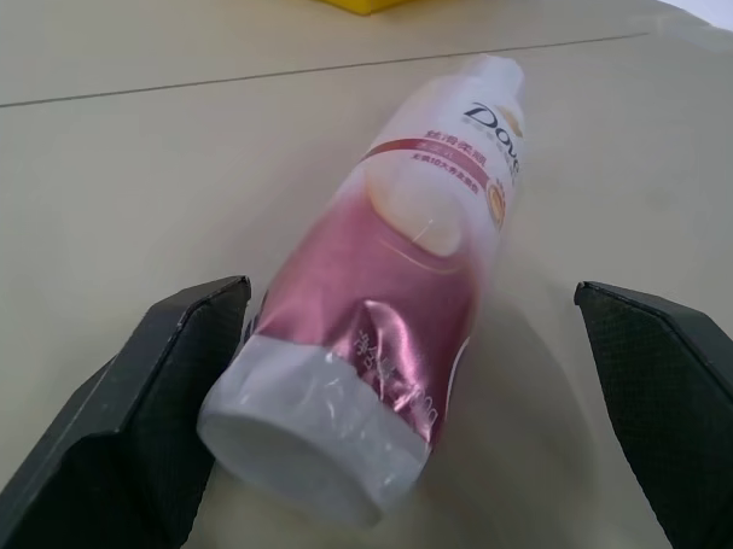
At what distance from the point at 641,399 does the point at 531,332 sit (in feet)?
0.118

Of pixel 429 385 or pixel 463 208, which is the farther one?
pixel 463 208

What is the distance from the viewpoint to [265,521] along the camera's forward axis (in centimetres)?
7.8

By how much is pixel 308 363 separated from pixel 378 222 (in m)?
0.035

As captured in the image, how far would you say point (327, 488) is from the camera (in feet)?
0.234

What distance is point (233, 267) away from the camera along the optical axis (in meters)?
0.116

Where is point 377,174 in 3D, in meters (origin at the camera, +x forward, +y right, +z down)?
(0.100, 0.002, -0.021)

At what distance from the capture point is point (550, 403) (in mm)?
98

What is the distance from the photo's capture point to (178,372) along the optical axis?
0.220 feet

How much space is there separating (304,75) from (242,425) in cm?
18.0

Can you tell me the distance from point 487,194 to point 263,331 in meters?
0.066

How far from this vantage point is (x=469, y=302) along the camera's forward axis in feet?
0.291

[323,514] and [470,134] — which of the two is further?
[470,134]

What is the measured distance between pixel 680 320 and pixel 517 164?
0.241 ft

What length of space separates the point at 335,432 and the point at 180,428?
0.86 inches

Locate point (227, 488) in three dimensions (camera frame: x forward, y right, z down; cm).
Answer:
(8.0, -2.3, 3.6)

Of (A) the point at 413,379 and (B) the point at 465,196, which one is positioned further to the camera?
(B) the point at 465,196

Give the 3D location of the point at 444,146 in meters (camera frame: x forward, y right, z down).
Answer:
(0.116, 0.019, -0.031)

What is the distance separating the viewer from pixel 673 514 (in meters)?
0.068

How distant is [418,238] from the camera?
0.091m

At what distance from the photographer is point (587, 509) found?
8.3 cm
